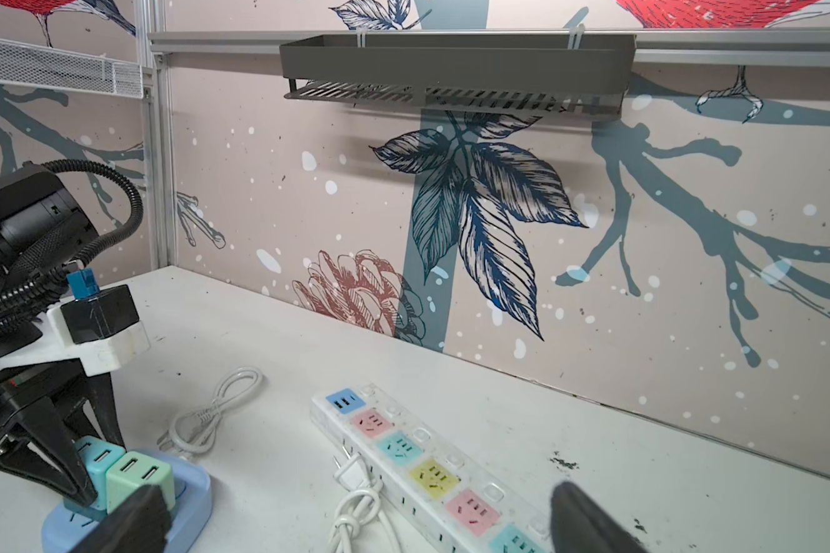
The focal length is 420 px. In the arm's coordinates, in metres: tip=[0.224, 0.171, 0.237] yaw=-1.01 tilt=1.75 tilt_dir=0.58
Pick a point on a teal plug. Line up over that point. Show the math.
Teal plug: pixel (102, 457)
Spot straight below the gripper: below the image
Offset right in the image ≈ -0.171 m
Offset up in the image ≈ 0.182 m
Image right, in the arm's axes = (cos(yaw), sin(yaw)) = (cos(-1.01), sin(-1.01)) = (0.532, -0.847)
Image up, in the arm's axes = (-sin(yaw), cos(yaw)) = (0.847, 0.532)
Move = offset right * image right + offset up * image up = -0.171 * (0.532, -0.847) + 0.182 * (0.847, 0.532) = (0.063, 0.242) m
New position = tip + move = (0.224, 0.171) + (0.063, 0.242) = (0.287, 0.413) m
Distance to move = sqrt(0.063^2 + 0.242^2) = 0.250 m
Lined up before the move (within 0.02 m)? 0.250 >= 0.02, so no
